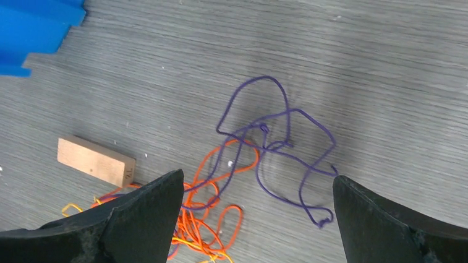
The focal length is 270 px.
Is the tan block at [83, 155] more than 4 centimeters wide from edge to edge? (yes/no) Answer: No
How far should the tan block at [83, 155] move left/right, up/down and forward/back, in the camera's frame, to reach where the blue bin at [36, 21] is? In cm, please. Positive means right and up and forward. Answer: (-1.4, +10.5, -3.4)
